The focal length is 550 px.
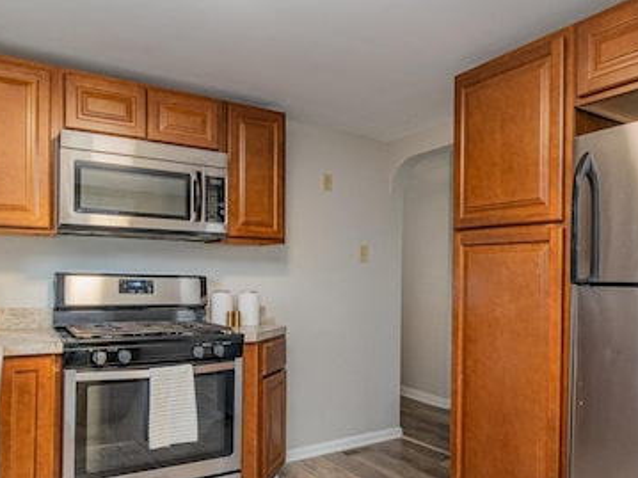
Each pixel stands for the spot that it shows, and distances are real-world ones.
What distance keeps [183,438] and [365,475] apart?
49.2 inches

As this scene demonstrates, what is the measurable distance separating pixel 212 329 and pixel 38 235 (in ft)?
3.07

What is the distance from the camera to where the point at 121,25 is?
238 centimetres

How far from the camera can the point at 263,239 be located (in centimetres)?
317

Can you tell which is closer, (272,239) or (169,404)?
(169,404)

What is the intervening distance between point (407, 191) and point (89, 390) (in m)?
3.77

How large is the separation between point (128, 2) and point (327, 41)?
0.79 metres

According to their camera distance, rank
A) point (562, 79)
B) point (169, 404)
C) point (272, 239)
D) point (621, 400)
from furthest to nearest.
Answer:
1. point (272, 239)
2. point (169, 404)
3. point (562, 79)
4. point (621, 400)

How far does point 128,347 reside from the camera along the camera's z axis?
8.05 ft

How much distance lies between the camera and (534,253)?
2147 millimetres

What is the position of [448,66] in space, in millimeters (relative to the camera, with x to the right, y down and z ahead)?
(631, -824, 2640)

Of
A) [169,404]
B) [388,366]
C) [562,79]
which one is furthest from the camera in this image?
[388,366]

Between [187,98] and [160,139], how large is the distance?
26cm

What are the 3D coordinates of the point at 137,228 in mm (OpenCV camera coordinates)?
(-859, -45, 2770)

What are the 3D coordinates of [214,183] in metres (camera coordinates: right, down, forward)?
(-0.53, -0.28, 2.94)

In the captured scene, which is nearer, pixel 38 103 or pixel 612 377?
pixel 612 377

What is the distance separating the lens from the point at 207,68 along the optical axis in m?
2.81

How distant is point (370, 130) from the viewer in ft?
12.5

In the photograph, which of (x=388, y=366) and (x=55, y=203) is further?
(x=388, y=366)

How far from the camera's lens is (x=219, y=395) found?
2680 mm

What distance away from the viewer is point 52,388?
233cm

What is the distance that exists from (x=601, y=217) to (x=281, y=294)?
2.24 metres

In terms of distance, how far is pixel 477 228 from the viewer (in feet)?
8.04
